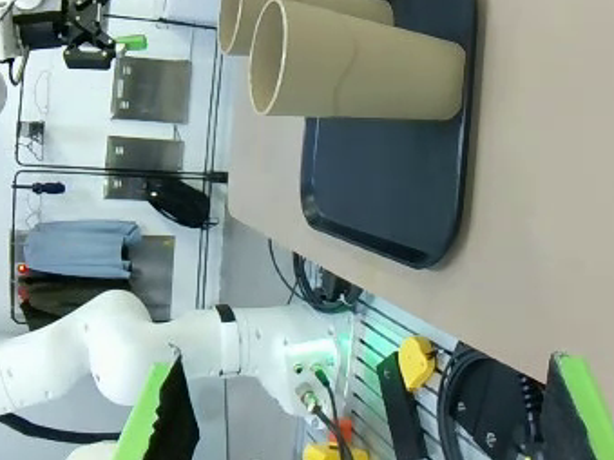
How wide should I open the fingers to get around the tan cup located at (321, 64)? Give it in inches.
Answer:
2.8 in wide.
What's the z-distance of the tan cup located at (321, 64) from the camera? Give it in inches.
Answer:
Roughly 17.5 in from the viewpoint.
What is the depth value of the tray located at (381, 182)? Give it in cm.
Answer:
That's 63.7 cm.
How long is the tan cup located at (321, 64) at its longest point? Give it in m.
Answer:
close to 0.167 m
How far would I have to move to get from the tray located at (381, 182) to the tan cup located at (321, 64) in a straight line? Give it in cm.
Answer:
I get 21.4 cm.
